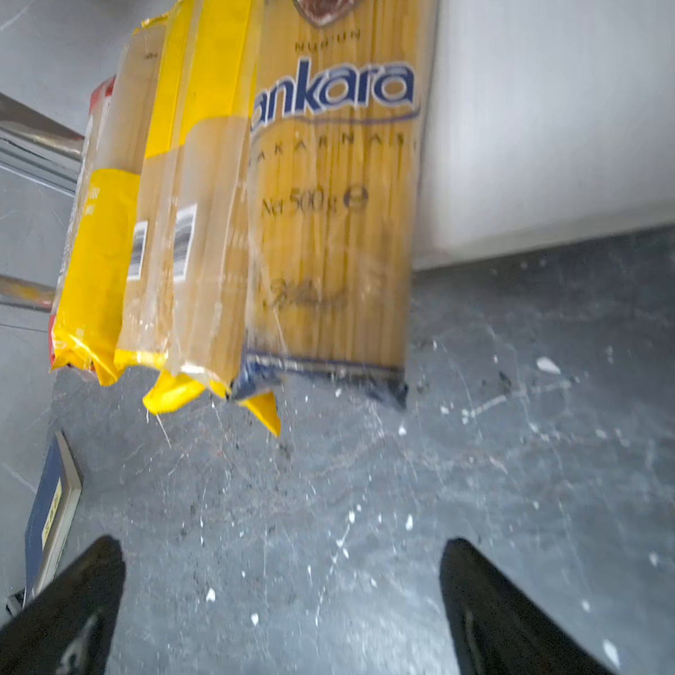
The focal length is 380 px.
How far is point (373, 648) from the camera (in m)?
0.21
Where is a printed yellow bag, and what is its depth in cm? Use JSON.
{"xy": [349, 54], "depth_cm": 15.3}
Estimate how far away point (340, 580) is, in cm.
22.7
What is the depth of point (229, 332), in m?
0.17
